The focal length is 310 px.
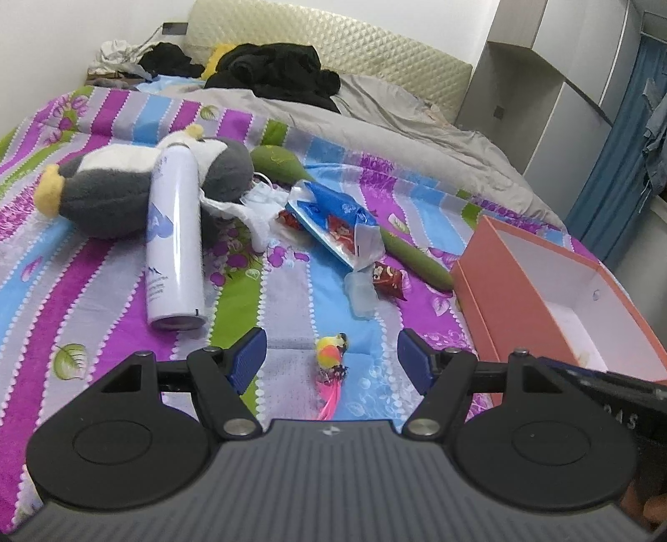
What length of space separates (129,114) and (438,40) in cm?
188.8

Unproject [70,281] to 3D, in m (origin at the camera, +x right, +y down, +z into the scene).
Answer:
(-0.285, 0.022, 0.248)

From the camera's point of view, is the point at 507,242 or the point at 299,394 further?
the point at 507,242

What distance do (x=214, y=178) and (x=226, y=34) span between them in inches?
63.95

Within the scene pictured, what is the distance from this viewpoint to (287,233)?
428mm

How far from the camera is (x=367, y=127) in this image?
0.699m

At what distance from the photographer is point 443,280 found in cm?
42.9

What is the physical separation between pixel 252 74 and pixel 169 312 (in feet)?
2.884

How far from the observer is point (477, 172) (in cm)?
85.2

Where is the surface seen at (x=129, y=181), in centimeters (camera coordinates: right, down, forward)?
(-22.3, -8.7, 28.2)

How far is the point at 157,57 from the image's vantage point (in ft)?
3.963

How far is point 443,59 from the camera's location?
158.6cm

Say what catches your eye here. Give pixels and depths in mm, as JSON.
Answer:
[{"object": "penguin plush", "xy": [138, 187], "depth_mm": 289}, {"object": "small feathered bird toy", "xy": [331, 354], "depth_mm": 263}, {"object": "spray can", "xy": [174, 242], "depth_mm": 264}]

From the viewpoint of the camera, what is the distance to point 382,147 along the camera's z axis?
2.189 feet

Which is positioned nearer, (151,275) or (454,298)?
(151,275)

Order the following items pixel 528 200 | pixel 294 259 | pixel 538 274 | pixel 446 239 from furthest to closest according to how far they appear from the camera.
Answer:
pixel 528 200, pixel 446 239, pixel 538 274, pixel 294 259

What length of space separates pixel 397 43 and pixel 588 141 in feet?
4.980

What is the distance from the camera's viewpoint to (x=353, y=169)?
0.603m
